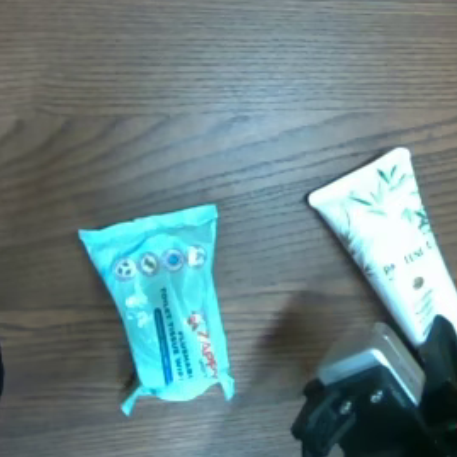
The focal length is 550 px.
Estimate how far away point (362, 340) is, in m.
0.288
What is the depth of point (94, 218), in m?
0.363
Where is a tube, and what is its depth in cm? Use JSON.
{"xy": [371, 208], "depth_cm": 38.3}
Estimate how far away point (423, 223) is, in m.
0.394
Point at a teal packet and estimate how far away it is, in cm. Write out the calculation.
Position in the image: (152, 252)
Endpoints: (147, 218), (184, 400)
Size in the image = sqrt((184 - 147)**2 + (400 - 218)**2) = 186 px
Actual size ~ 11.7 cm
Depth = focal length * actual size / size in the image = 550 * 11.7 / 186 = 34.6 cm
